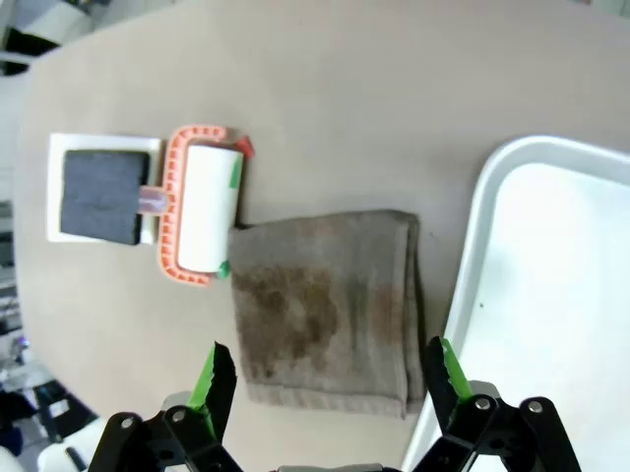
Of pixel [496, 371] and pixel [203, 190], the one farther from the camera is pixel [203, 190].
Of pixel [609, 214] and pixel [200, 451], the one farther from the camera is pixel [609, 214].
Of pixel [332, 50] and pixel [215, 23], the one farther from the camera is pixel [215, 23].
The scene depth at pixel [326, 210] is 28.6 cm.
